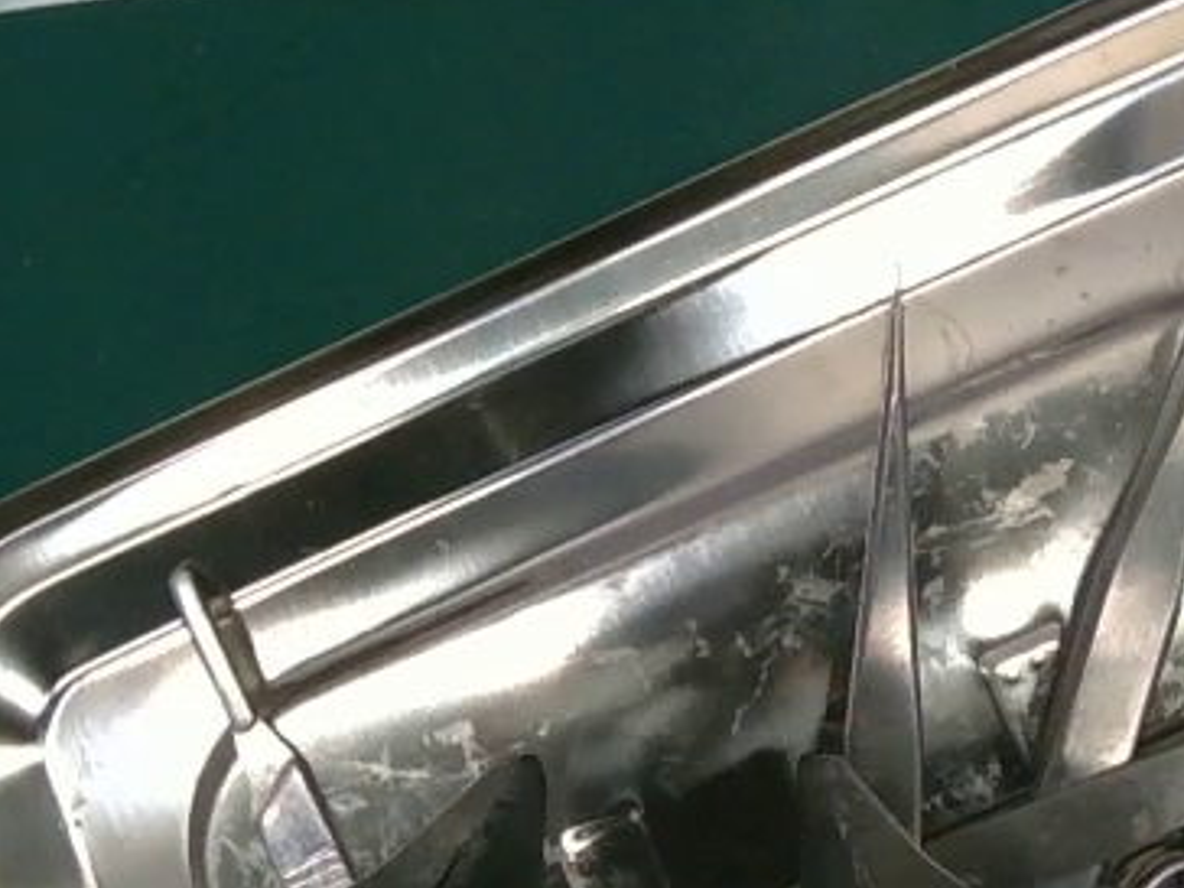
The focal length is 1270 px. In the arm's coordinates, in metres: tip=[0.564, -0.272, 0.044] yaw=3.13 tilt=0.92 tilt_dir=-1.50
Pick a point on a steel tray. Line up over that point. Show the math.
Steel tray: pixel (544, 518)
Spot straight below the gripper: (692, 760)
Error right in the picture ≈ -0.019 m
Error up in the picture ≈ 0.032 m
Picture right, in the arm's axes = (cos(yaw), sin(yaw)) = (cos(3.13), sin(3.13)) = (-1.000, 0.012)
Picture up, in the arm's axes = (-sin(yaw), cos(yaw)) = (-0.012, -1.000)
Move = error right · picture right + error up · picture up = -0.019 · (-1.000, 0.012) + 0.032 · (-0.012, -1.000) = (0.019, -0.032) m
Goal = tip + move = (0.564, -0.272) + (0.019, -0.032) = (0.583, -0.304) m
Length of the move = √(0.019² + (-0.032)²) = 0.037 m
Lined up already (within 0.02 m)? 0.037 ≥ 0.02, so no
